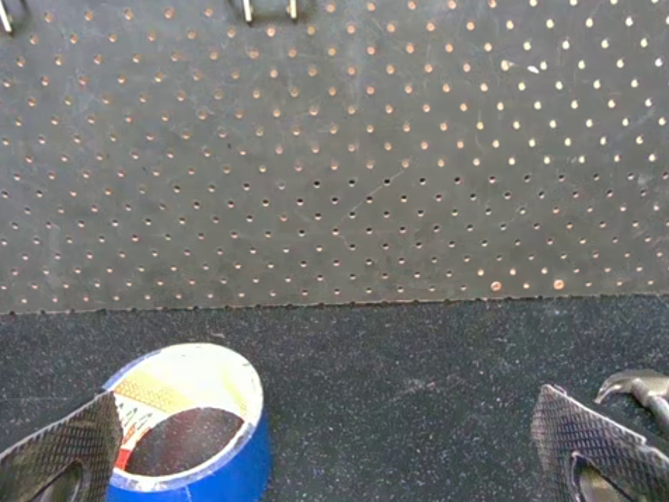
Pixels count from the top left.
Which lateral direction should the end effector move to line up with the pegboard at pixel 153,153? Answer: left
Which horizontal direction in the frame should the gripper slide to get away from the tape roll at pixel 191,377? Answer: right
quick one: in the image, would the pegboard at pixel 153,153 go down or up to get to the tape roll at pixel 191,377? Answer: down
